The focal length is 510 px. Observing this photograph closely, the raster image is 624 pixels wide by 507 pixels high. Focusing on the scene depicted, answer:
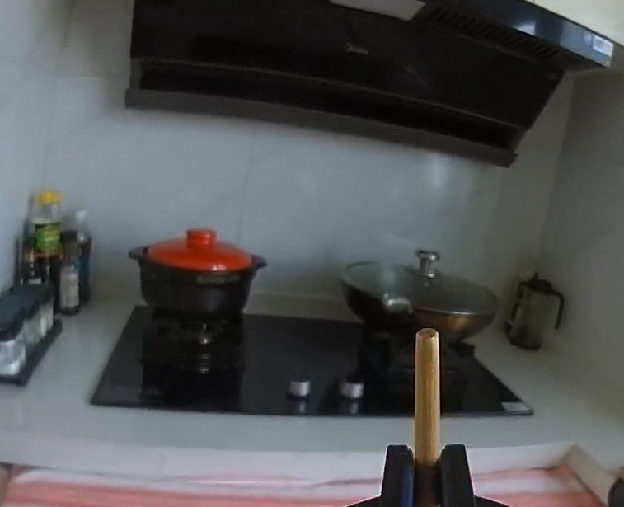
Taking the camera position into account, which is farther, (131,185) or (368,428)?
(131,185)

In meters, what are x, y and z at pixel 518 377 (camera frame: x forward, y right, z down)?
(0.978, 0.427, 0.257)

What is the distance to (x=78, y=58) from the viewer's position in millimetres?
1013

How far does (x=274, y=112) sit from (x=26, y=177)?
0.537m

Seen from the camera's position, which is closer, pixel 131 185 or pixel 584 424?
pixel 584 424

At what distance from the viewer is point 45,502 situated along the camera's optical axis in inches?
20.83

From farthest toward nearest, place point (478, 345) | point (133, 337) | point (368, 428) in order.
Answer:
point (478, 345)
point (133, 337)
point (368, 428)

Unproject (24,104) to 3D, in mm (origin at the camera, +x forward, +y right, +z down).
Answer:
(853, -571, -304)

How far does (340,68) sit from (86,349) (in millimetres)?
708

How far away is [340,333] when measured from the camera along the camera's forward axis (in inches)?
43.02

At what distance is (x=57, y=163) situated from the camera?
104.8cm

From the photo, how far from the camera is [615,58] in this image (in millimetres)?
899

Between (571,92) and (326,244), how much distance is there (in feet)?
2.503

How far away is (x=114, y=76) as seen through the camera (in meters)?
1.039

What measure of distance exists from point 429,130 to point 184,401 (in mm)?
750

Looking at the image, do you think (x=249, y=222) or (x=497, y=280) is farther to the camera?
(x=497, y=280)

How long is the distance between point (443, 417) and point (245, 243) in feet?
1.992

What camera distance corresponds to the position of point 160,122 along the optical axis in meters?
1.080

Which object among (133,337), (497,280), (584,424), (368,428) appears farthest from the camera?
(497,280)

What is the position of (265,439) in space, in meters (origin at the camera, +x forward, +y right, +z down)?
(0.666, -0.071, 0.251)

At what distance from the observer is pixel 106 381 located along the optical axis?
29.29 inches

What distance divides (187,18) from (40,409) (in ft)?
2.298

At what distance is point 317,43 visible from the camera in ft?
3.057
